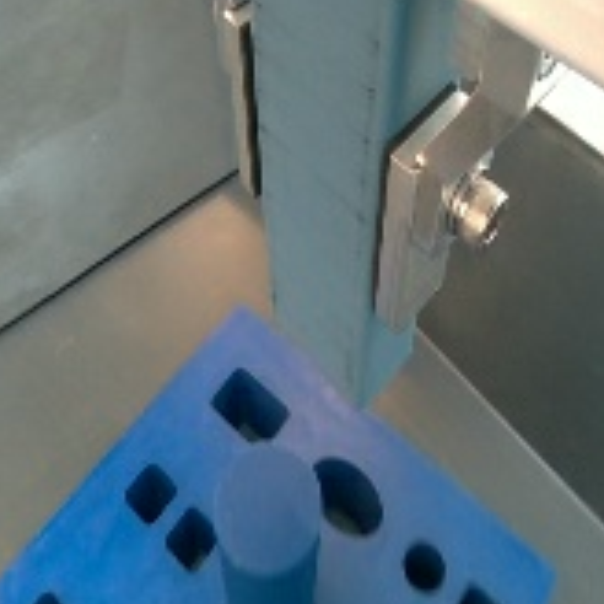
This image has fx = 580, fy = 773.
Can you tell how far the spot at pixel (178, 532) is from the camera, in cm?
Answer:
31.2 centimetres
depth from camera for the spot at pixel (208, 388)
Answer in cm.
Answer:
35.3 centimetres
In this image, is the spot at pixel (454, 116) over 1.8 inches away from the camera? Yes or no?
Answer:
Yes
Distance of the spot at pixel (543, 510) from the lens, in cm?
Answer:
37.0 centimetres
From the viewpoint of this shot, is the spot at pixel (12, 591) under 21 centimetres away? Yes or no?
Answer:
No
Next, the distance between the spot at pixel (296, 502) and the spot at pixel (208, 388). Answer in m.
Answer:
0.155 metres
